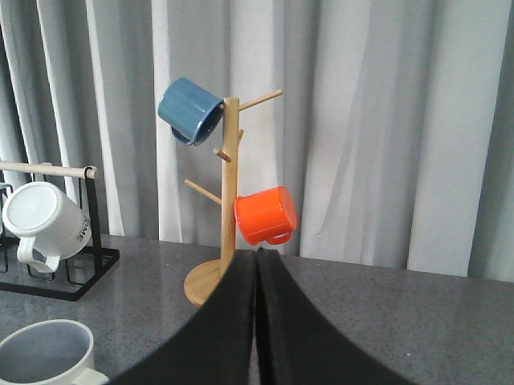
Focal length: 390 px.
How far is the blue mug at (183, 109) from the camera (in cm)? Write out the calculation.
True span: about 8.1 cm
Edge pixels: (162, 97), (214, 128)
Span in the image = sqrt((214 - 162)^2 + (128 - 97)^2) = 61 px
Depth = focal length * true span / span in the image = 390 * 8.1 / 61 = 51.8 cm
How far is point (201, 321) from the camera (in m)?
0.076
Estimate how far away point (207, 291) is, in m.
0.587
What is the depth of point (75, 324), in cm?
38.3
